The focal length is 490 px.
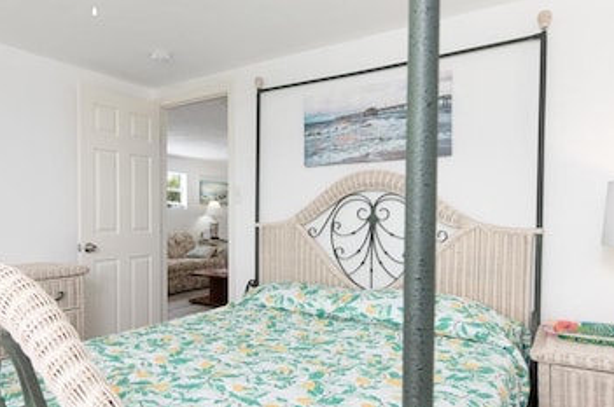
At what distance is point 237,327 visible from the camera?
7.78 feet

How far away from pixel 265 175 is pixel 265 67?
79 centimetres

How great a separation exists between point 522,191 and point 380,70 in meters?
1.09

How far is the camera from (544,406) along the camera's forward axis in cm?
205

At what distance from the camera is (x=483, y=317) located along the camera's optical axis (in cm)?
234

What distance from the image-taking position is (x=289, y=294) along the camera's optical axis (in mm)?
2822

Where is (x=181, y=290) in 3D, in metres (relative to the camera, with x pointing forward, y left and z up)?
(7.28, 1.97, -1.36)

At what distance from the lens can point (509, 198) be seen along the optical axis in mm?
2756

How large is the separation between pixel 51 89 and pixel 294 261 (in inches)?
83.6

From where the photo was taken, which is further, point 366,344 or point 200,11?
point 200,11

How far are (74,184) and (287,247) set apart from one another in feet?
5.50

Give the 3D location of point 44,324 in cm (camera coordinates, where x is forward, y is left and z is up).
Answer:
(75, 43, -20)

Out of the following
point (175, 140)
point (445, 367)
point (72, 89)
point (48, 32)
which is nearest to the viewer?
point (445, 367)

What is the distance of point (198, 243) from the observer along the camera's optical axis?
888 cm

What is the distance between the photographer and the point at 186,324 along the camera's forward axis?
238 centimetres

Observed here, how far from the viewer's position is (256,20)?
2.87 metres

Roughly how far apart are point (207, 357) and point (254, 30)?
2.03 meters

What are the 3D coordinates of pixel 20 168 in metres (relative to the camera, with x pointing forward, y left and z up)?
(3.12, 1.96, 0.24)

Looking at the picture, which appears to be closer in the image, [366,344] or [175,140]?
[366,344]

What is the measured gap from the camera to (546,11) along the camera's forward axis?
2.65 m

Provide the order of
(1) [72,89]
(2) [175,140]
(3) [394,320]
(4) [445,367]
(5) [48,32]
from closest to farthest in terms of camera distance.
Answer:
(4) [445,367], (3) [394,320], (5) [48,32], (1) [72,89], (2) [175,140]

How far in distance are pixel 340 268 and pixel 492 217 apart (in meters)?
0.93

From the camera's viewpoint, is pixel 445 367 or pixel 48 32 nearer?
pixel 445 367
